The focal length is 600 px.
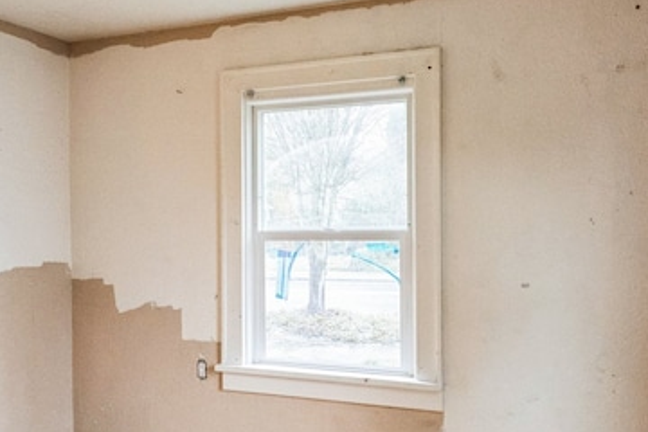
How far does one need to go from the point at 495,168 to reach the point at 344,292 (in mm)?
845

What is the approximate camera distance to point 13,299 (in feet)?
9.15

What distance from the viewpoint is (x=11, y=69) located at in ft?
9.21

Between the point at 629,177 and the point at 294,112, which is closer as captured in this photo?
the point at 629,177

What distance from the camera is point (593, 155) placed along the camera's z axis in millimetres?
2331

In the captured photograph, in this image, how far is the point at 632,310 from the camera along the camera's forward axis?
227 cm

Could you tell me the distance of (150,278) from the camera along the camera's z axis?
297cm

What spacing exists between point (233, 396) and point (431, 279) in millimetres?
1102

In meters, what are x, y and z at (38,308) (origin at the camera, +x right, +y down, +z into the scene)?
(-1.41, 0.46, 2.93)

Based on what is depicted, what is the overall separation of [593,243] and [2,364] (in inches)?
103

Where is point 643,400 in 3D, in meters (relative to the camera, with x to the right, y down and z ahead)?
(1.18, 0.68, 2.26)

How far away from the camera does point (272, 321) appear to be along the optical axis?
2.86 m

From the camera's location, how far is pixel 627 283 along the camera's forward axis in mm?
2284

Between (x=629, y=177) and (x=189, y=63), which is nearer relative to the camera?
(x=629, y=177)

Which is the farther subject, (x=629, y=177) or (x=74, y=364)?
(x=74, y=364)

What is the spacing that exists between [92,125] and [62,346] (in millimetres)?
1158

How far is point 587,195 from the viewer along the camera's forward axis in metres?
2.34

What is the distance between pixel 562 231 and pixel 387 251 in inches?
27.8

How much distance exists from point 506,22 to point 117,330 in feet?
7.56

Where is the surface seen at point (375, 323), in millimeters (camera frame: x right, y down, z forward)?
(226, 477, 2683)

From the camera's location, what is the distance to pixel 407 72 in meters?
2.54
